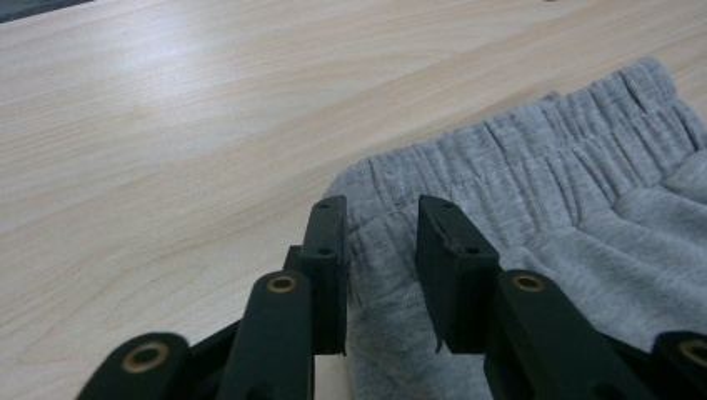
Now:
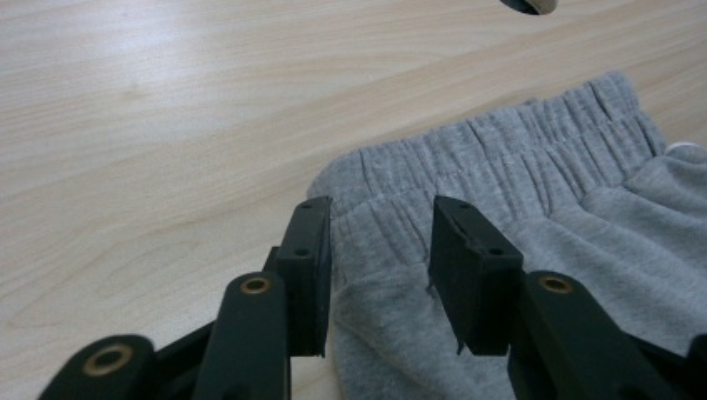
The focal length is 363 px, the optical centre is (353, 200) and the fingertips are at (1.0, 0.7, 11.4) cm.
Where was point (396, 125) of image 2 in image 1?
[406, 130]
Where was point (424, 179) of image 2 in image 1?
[437, 188]
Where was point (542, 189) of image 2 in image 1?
[570, 195]
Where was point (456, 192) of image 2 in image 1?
[472, 202]
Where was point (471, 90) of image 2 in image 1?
[485, 87]
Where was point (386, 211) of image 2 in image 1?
[400, 225]
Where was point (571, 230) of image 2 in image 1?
[603, 241]
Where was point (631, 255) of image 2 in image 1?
[675, 265]
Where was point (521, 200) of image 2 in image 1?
[545, 209]
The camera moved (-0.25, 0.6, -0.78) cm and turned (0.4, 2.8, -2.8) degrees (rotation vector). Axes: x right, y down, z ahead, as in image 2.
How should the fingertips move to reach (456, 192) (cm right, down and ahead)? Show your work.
In image 1: (472, 202)
Lens distortion: small
Corrected for the turn = (472, 202) rotated by (-0.4, -2.8, 2.8) degrees = (452, 210)
Shift in y = 210 − 192 = 18 px
Pixels from centre = 210 − 200 = 10 px
Depth = (focal length × move down − pixels from centre × move ahead) ÷ shift = (363 × 0.6 − 10 × (-0.78)) ÷ 18 = (217.8 − (-7.8)) ÷ 18 = 225.6 ÷ 18 = 12.5 cm
Right of the camera = (x − centre x) × depth ÷ focal length = (456 − 353) × 12.5 ÷ 363 = 3.5 cm
Down from the camera = (y − centre y) × depth ÷ focal length = (192 − 200) × 12.5 ÷ 363 = -0.3 cm
Offset = (right, down, depth) − fingertips = (3.5, -0.3, 12.5) − (1.0, 0.7, 11.4) = (2.5, -1.0, 1.1) cm
Between the fingers? maybe
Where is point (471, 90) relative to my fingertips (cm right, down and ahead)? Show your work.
In image 1: (485, 87)
Lens distortion: small
Corrected for the turn = (485, 87) rotated by (-0.4, -2.8, 2.8) degrees = (470, 98)
Shift in y = 98 − 90 = 8 px, too small to triangulate
Depth ≈ 20.3 cm
Right of the camera = (x − centre x) × depth ÷ focal length = (471 − 353) × 20.3 ÷ 363 = 6.6 cm
Down from the camera = (y − centre y) × depth ÷ focal length = (90 − 200) × 20.3 ÷ 363 = -6.2 cm
Offset = (right, down, depth) − fingertips = (6.6, -6.2, 20.3) − (1.0, 0.7, 11.4) = (5.6, -6.9, 8.9) cm
Between the fingers? no
